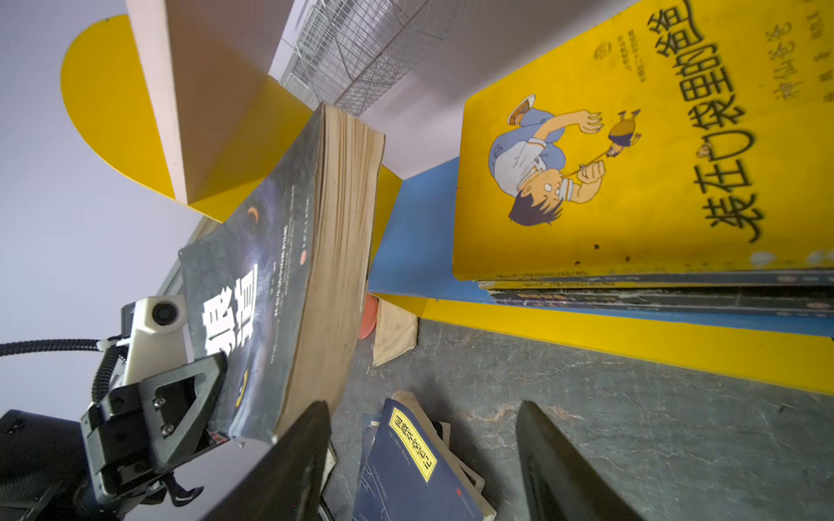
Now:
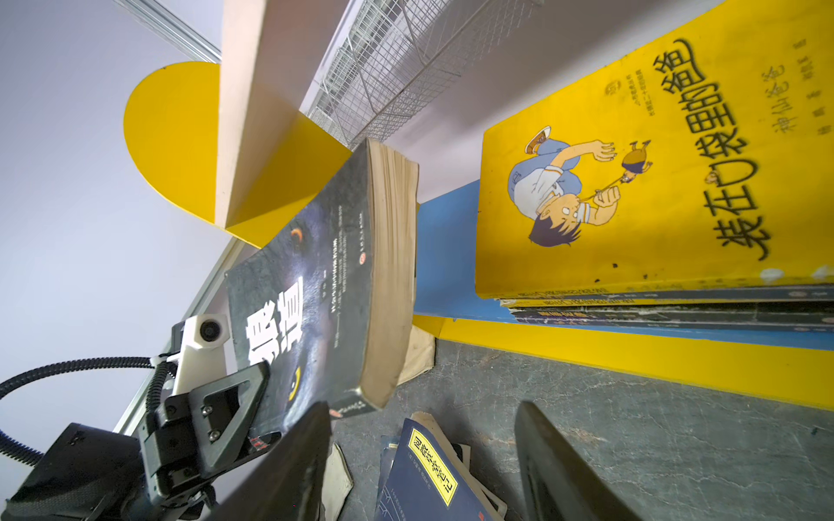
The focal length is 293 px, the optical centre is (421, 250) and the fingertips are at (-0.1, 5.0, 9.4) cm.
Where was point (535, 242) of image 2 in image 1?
[515, 220]
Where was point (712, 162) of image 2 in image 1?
[705, 133]
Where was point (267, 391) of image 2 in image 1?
[224, 386]
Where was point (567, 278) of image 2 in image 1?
[547, 259]
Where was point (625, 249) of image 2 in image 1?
[608, 229]
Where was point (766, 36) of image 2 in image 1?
out of view
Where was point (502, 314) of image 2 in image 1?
[481, 295]
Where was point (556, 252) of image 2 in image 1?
[536, 232]
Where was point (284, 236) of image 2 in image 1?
[240, 215]
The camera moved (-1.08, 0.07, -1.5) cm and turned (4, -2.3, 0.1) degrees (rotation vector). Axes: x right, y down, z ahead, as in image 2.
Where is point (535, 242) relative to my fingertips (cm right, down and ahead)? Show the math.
Match in image 1: (515, 220)
Lens distortion: small
Without the rotation = (515, 220) rotated by (-4, 2.3, -0.1) degrees = (528, 240)
Disparity in x = 528 - 535 = -7 px, too small to triangulate
Depth ≈ 20.5 cm
Right of the camera = (x - centre x) · depth / focal length = (535 - 421) · 20.5 / 293 = 8.0 cm
Down from the camera = (y - centre y) · depth / focal length = (242 - 250) · 20.5 / 293 = -0.6 cm
Offset = (right, down, depth) - fingertips = (8.0, -0.6, 20.5) - (-0.1, 5.0, 9.4) = (8.1, -5.6, 11.1) cm
Would the fingertips close on that exact spot? no
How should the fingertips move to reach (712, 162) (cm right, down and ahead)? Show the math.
Match in image 1: (705, 133)
Lens distortion: small, but non-square pixels can throw off triangulation
Depth ≈ 13.9 cm
Right of the camera ≈ 13.8 cm
Down from the camera ≈ -3.9 cm
Offset = (right, down, depth) - fingertips = (13.8, -3.9, 13.9) - (-0.1, 5.0, 9.4) = (13.9, -8.9, 4.5) cm
Would the fingertips close on that exact spot? no
